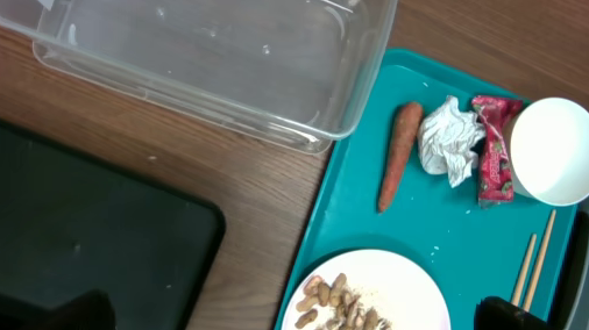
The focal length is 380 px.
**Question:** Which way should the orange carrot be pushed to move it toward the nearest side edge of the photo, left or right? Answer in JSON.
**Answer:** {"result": "right"}

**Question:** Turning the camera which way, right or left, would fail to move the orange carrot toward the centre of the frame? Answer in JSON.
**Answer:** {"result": "left"}

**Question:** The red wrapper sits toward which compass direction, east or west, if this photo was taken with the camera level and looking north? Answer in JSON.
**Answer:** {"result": "east"}

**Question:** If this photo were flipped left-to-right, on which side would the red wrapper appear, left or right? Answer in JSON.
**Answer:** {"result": "left"}

